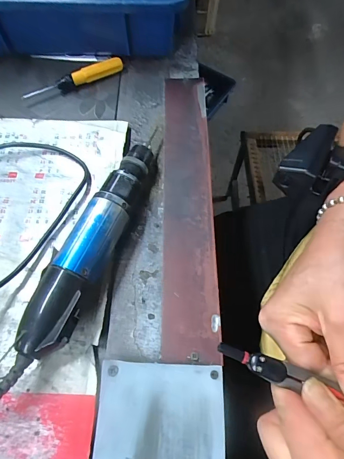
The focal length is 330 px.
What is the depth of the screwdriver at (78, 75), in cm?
39.3
